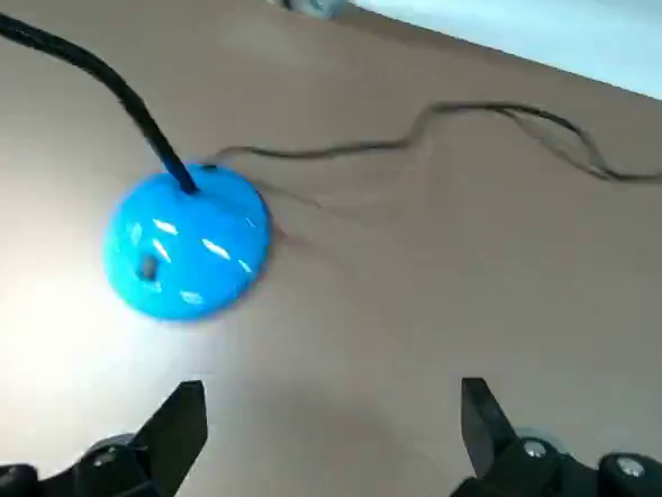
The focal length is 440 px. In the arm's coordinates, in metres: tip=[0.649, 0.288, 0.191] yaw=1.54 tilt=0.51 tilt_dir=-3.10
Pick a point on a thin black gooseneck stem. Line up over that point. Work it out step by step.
Thin black gooseneck stem: pixel (20, 33)
Where the gripper would land: (361, 395)
Offset right in the image ≈ -0.166 m
Offset up in the image ≈ 0.171 m
Image right, in the arm's axes = (cos(yaw), sin(yaw)) = (cos(1.54), sin(1.54)) = (0.031, 1.000)
Image up, in the arm's axes = (-sin(yaw), cos(yaw)) = (-1.000, 0.031)
Move = offset right × image right + offset up × image up = -0.166 × (0.031, 1.000) + 0.171 × (-1.000, 0.031) = (-0.176, -0.161) m
Goal = tip + move = (0.649, 0.288) + (-0.176, -0.161) = (0.473, 0.127) m
Length of the move = √((-0.176)² + (-0.161)²) = 0.239 m
Lined up before moving (within 0.02 m)? 0.239 ≥ 0.02, so no
